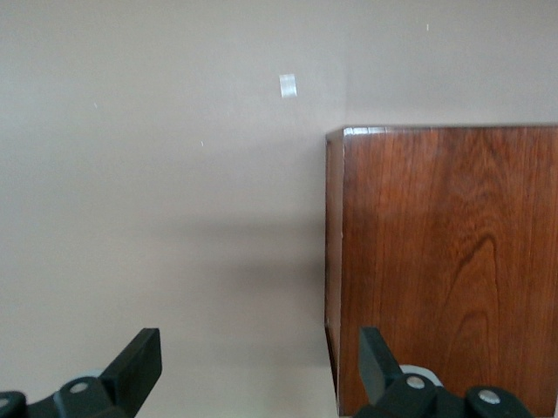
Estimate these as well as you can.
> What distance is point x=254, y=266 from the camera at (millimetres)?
587 millimetres
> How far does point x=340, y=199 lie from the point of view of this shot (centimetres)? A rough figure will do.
37 centimetres
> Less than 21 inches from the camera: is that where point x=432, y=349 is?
yep
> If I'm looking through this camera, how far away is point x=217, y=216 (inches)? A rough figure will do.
23 inches
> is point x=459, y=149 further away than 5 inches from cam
yep
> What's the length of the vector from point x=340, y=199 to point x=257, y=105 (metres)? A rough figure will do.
0.25 metres
